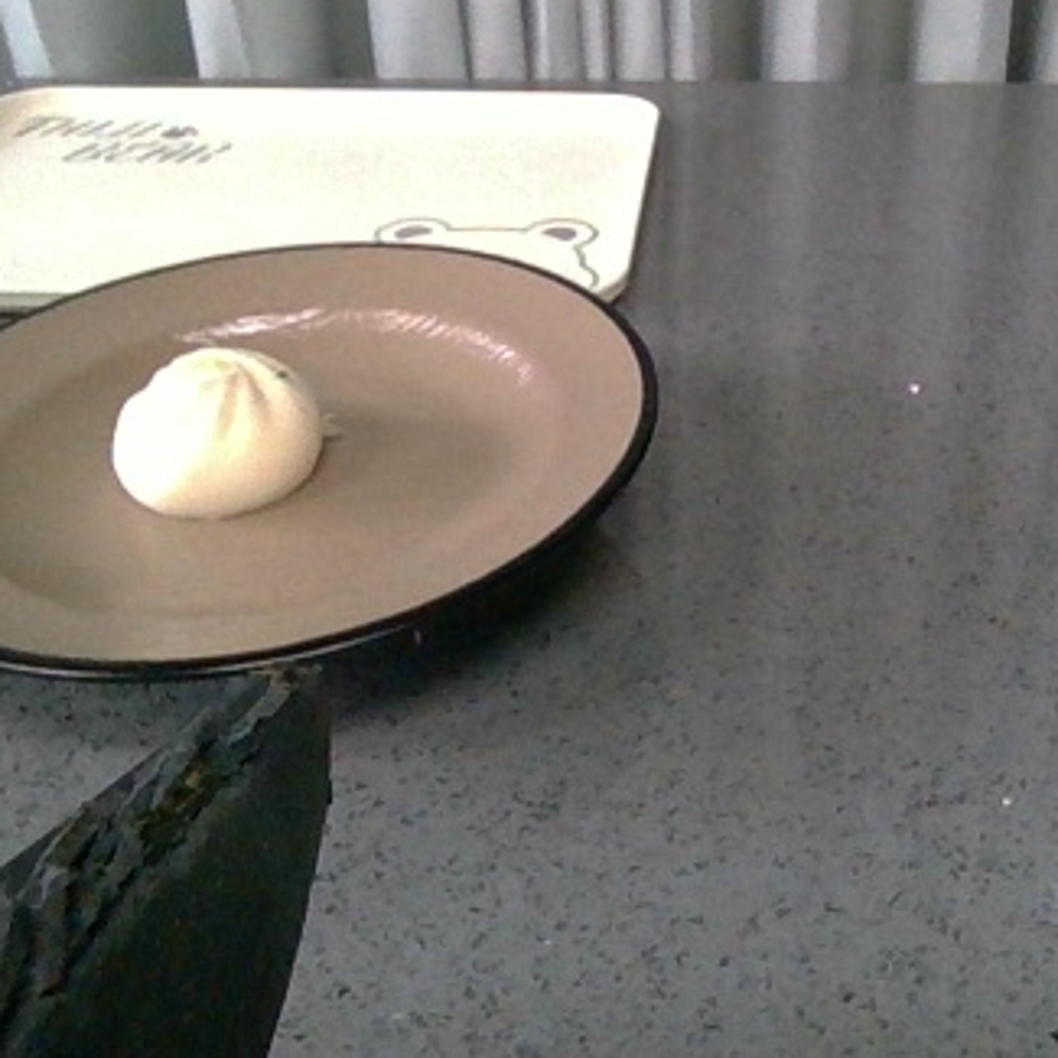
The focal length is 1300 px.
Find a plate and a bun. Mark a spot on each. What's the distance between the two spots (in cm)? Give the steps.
Plate: at (463, 434), depth ~ 40.7 cm
Bun: at (222, 434), depth ~ 35.9 cm
Offset across the image ~ 5.8 cm
Depth offset = 40.7 - 35.9 = 4.8 cm
Straight-line distance = sqrt(offset across the image**2 + depth offset**2) = sqrt(5.8**2 + 4.8**2) = 7.5 cm
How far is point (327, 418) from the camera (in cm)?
41.4
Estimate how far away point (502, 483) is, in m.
0.38
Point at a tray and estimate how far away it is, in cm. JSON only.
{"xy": [203, 170], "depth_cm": 66.4}
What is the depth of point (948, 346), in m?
0.51
